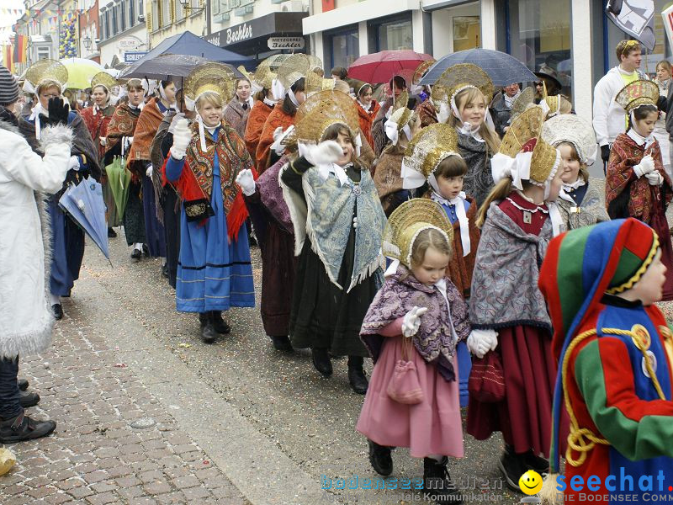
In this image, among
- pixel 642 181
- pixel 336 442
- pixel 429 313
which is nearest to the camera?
pixel 429 313

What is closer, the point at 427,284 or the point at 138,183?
the point at 427,284

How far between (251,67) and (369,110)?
17.5 metres

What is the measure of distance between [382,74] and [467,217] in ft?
29.5

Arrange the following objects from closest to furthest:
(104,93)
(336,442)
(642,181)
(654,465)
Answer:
1. (654,465)
2. (336,442)
3. (642,181)
4. (104,93)

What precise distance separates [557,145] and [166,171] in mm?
3109

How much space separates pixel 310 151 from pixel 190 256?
1958mm

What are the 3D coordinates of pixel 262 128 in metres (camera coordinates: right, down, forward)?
(-0.70, -1.17, 8.63)

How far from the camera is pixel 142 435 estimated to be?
5011 millimetres

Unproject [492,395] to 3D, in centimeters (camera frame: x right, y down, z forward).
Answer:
(70, 64, 410)

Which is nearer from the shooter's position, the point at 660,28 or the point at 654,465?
the point at 654,465

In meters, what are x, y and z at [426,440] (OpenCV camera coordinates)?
(0.39, 0.82, 3.98)

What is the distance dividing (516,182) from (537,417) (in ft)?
3.55

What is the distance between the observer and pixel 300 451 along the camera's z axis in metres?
4.81

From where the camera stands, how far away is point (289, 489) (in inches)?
170

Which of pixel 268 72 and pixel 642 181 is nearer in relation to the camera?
pixel 642 181

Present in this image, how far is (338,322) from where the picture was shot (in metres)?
5.55

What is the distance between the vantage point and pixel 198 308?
7030 millimetres

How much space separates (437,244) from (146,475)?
1.80 m

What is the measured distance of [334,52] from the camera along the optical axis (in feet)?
81.0

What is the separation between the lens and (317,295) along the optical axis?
5.64 m

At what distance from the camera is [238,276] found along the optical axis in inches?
283

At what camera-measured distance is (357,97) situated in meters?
12.5
